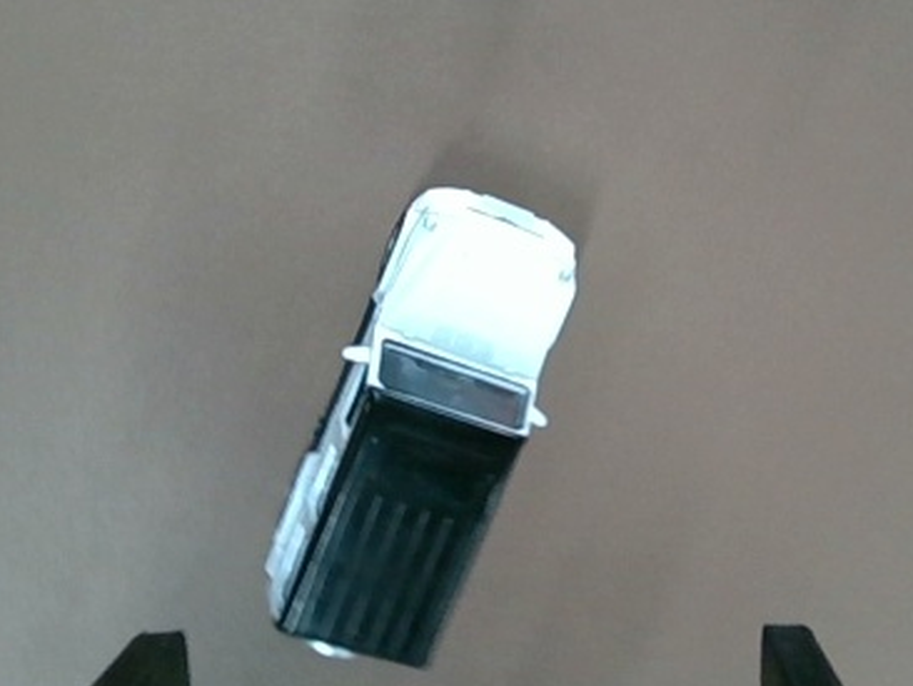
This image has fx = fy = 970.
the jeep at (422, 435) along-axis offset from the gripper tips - 3.4in.
